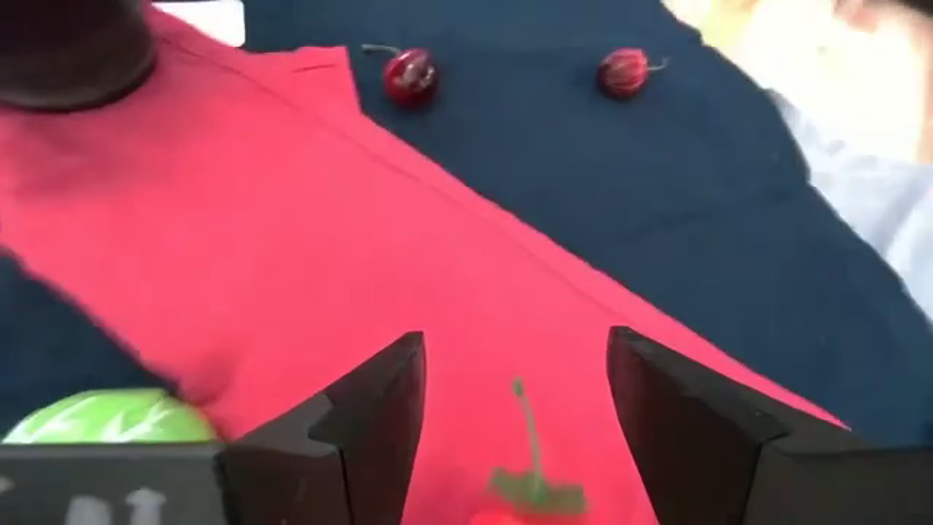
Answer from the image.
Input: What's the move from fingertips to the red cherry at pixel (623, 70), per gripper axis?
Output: 6.2 cm right, 6.7 cm up, 14.9 cm forward
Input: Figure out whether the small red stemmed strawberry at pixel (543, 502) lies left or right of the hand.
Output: right
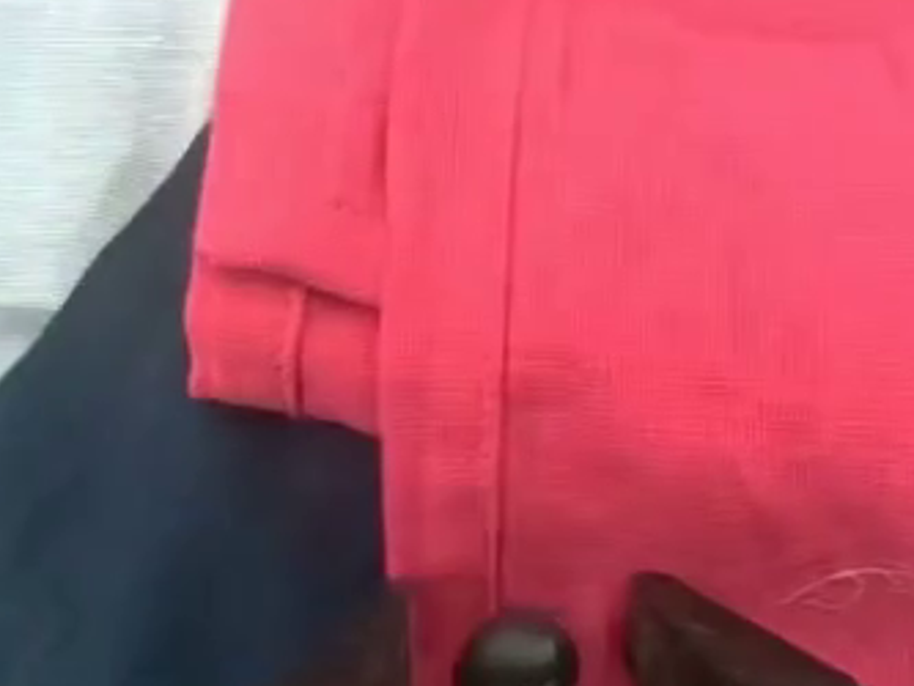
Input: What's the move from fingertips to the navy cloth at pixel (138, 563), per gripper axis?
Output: 4.9 cm left, 0.4 cm up, 0.4 cm forward
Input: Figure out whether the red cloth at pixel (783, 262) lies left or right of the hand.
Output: right
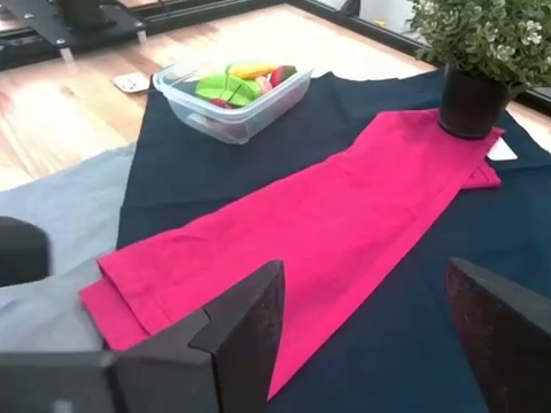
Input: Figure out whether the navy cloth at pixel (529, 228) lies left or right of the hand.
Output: right
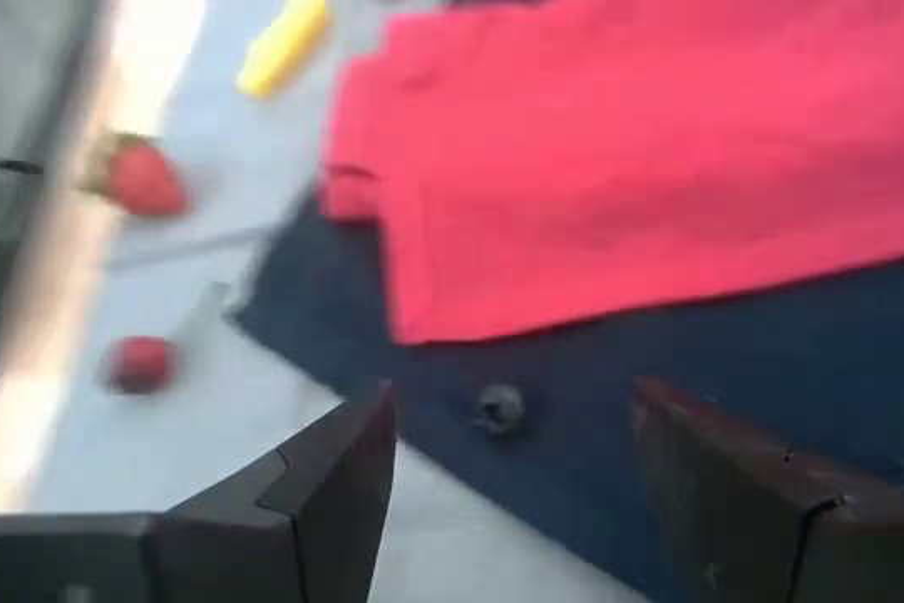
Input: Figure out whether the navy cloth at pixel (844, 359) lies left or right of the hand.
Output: right
